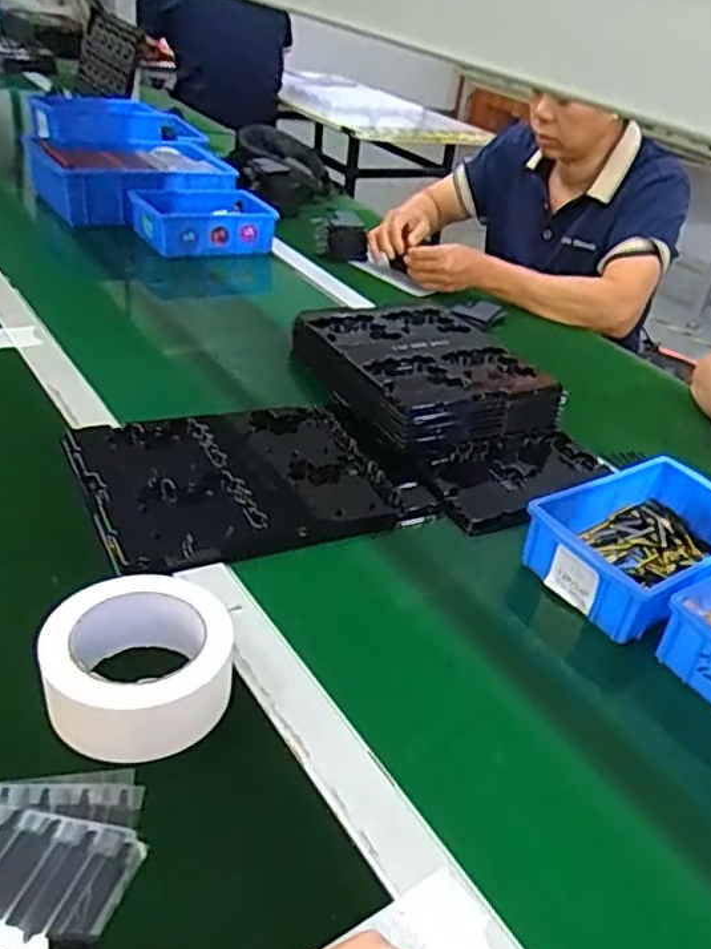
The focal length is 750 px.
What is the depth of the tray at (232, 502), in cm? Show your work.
Endpoints: (88, 506), (385, 476)
Actual size ~ 26.4 cm
Apparent size = sqrt((385 - 88)**2 + (506 - 476)**2) = 299 px
Distance = focal length * actual size / apparent size = 750 * 26.4 / 299 = 66.2 cm
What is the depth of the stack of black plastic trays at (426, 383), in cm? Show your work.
Endpoints: (295, 320), (555, 428)
Actual size ~ 31.7 cm
Apparent size = sqrt((555 - 295)**2 + (428 - 320)**2) = 282 px
Distance = focal length * actual size / apparent size = 750 * 31.7 / 282 = 84.3 cm
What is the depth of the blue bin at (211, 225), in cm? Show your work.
Endpoints: (129, 225), (276, 223)
Actual size ~ 19.8 cm
Apparent size = sqrt((276 - 129)**2 + (225 - 223)**2) = 147 px
Distance = focal length * actual size / apparent size = 750 * 19.8 / 147 = 101.0 cm
